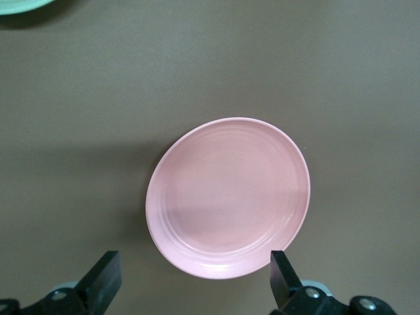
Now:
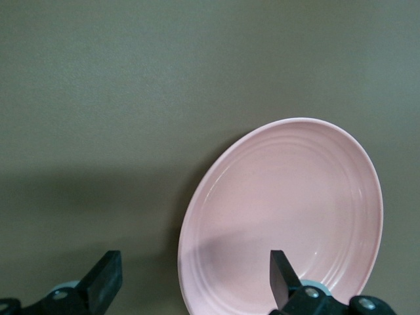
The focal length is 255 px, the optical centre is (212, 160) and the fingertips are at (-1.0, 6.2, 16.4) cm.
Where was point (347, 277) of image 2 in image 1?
[280, 235]
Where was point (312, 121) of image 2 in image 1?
[256, 121]
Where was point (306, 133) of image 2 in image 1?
[250, 128]
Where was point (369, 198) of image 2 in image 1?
[301, 184]
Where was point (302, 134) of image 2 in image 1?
[247, 128]
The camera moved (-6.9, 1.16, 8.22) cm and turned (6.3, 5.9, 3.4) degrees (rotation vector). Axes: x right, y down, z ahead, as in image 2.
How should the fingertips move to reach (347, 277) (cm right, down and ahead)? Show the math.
Match in image 1: (280, 235)
Lens distortion: small
Corrected for the turn = (280, 235) rotated by (-6.3, -5.9, -3.4) degrees = (260, 261)
Parallax in x = 260 − 347 = -87 px
Pixels from centre = 260 − 212 = 48 px
Depth = (focal length × move right − pixels from centre × move ahead) / parallax = (255 × (-6.9) − 48 × 8.22) / (-87) = (-1759.5 − 394.56) / (-87) = -2154.06 / (-87) = 24.8 cm
Right of the camera ≈ 13.3 cm
Down from the camera ≈ 11.6 cm
From the fingertips = (right, down, depth) − fingertips = (13.3, 11.6, 24.8) − (-1.0, 6.2, 16.4) = (14.3, 5.4, 8.4) cm
Between the fingers? no
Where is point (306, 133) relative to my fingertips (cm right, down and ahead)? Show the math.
Match in image 1: (250, 128)
Lens distortion: small
Corrected for the turn = (250, 128) rotated by (-6.3, -5.9, -3.4) degrees = (222, 155)
Parallax in x = 222 − 306 = -84 px
Pixels from centre = 222 − 212 = 10 px
Depth = (focal length × move right − pixels from centre × move ahead) / parallax = (255 × (-6.9) − 10 × 8.22) / (-84) = (-1759.5 − 82.2) / (-84) = -1841.7 / (-84) = 21.9 cm
Right of the camera = (x − centre x) × depth / focal length = (306 − 212) × 21.9 / 255 = 8.1 cm
Down from the camera = (y − centre y) × depth / focal length = (133 − 160) × 21.9 / 255 = -2.3 cm
From the fingertips = (right, down, depth) − fingertips = (8.1, -2.3, 21.9) − (-1.0, 6.2, 16.4) = (9.1, -8.5, 5.5) cm
Between the fingers? no
